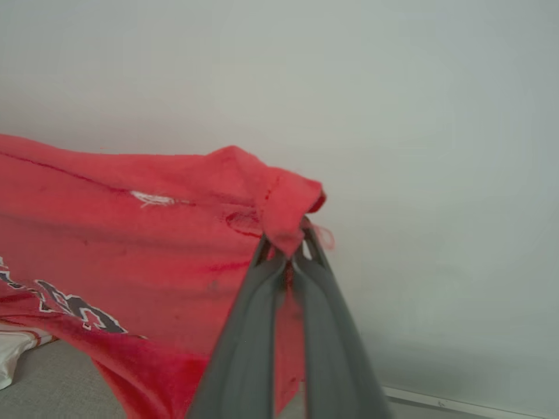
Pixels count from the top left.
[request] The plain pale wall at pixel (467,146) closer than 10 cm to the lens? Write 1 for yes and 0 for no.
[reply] 0
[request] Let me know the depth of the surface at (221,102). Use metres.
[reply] about 0.217 m
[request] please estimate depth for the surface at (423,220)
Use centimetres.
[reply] about 25.4 cm
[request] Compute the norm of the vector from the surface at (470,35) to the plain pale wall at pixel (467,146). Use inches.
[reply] about 2.9 in
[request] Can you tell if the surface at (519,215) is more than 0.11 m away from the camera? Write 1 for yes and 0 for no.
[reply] 1
